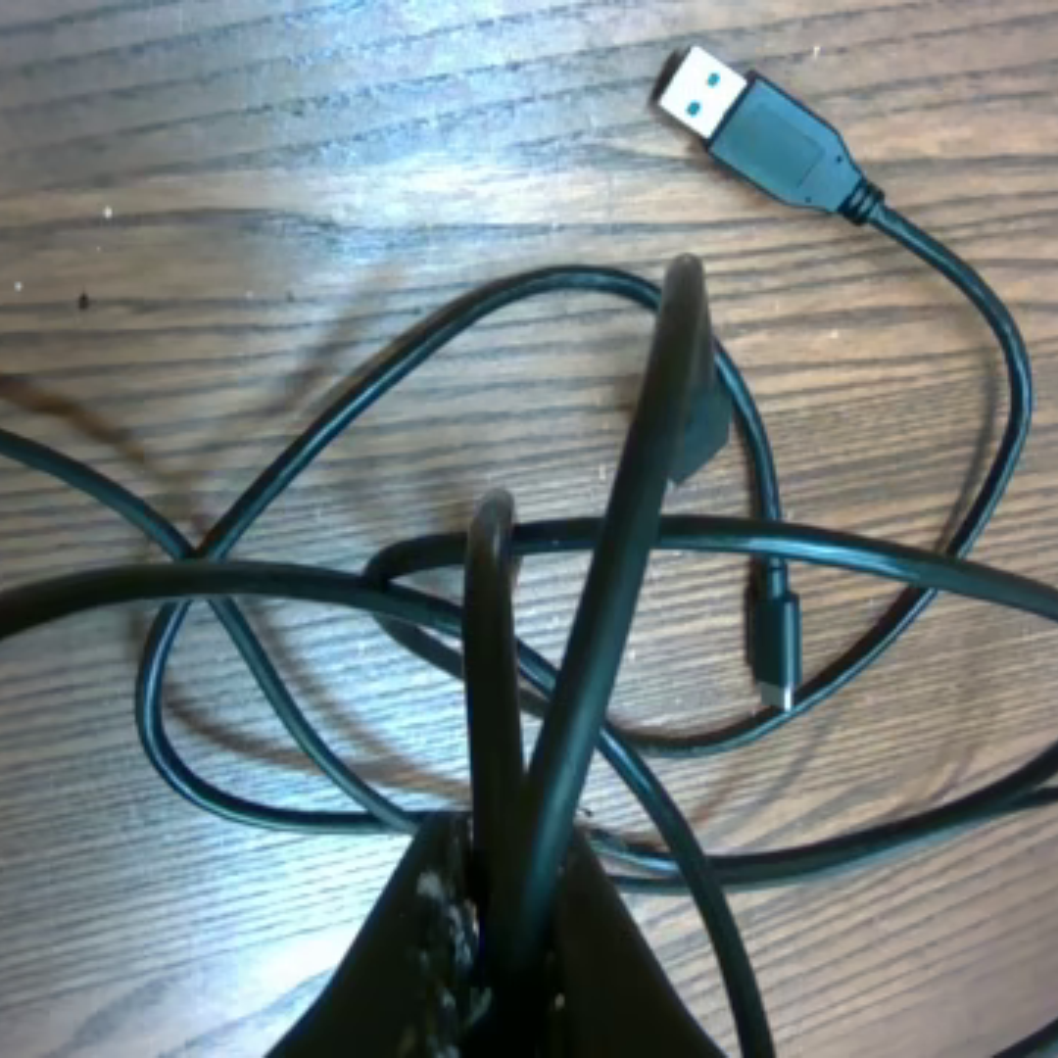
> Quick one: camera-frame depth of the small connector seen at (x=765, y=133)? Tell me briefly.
Roughly 0.18 meters from the viewpoint.
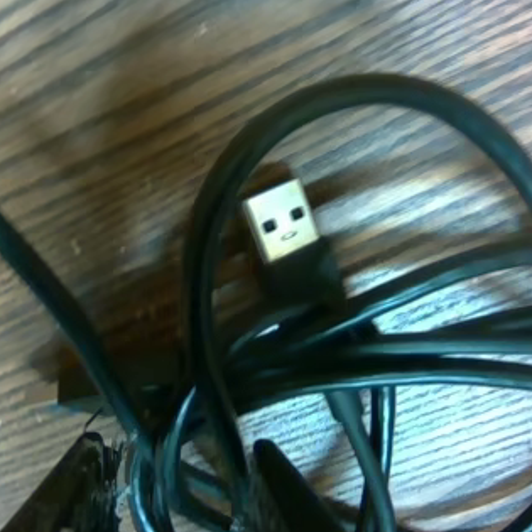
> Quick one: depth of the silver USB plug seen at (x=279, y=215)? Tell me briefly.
Roughly 0.10 meters from the viewpoint.
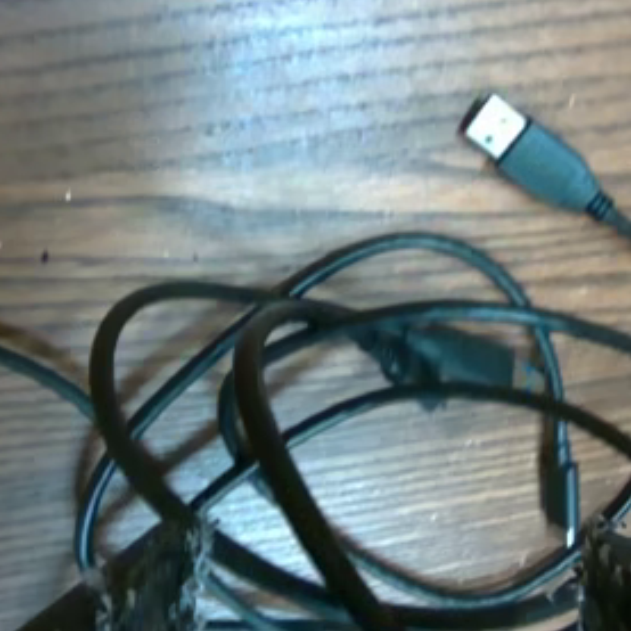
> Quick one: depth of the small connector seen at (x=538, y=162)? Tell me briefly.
Roughly 0.20 meters from the viewpoint.
